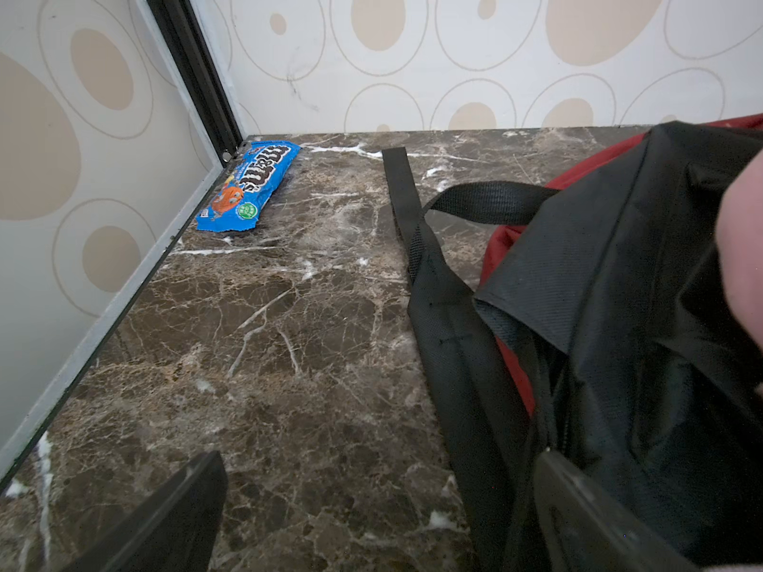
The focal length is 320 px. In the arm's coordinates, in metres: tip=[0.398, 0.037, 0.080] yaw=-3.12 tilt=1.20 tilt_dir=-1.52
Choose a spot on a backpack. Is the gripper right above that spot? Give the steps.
Backpack: at (595, 360)
Going straight down, the gripper lands at: (390, 511)
Offset right in the image ~ 0.086 m
Offset up in the image ~ 0.037 m
Image right, in the arm's axes = (cos(yaw), sin(yaw)) = (cos(-3.12), sin(-3.12)) = (-1.000, -0.022)
Image up, in the arm's axes = (-sin(yaw), cos(yaw)) = (0.022, -1.000)
Move = offset right * image right + offset up * image up = 0.086 * (-1.000, -0.022) + 0.037 * (0.022, -1.000) = (-0.085, -0.039) m
New position = tip + move = (0.398, 0.037) + (-0.085, -0.039) = (0.313, -0.002) m
Length of the move = sqrt((-0.085)**2 + (-0.039)**2) = 0.094 m
Lined up (within 0.02 m)? 0.094 >= 0.02, so no
